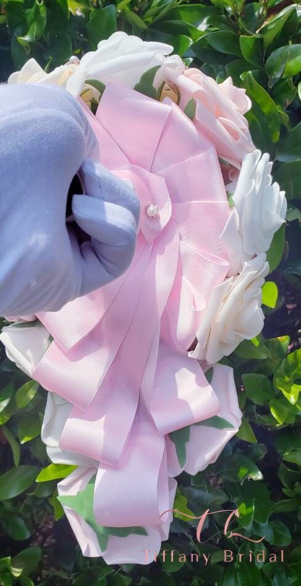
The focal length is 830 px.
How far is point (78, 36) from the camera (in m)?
0.619
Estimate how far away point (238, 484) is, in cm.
61.6
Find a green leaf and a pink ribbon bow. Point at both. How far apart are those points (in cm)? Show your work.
Green leaf: pixel (88, 516), depth ≈ 49.2 cm
Pink ribbon bow: pixel (141, 310), depth ≈ 47.1 cm
Gap in the image plane ≈ 12.7 cm
Depth gap = 49.2 − 47.1 = 2.1 cm
Total distance = √(gap in the image plane² + depth gap²) = √(12.7² + 2.1²) = 12.9 cm
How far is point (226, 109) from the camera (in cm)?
50.0
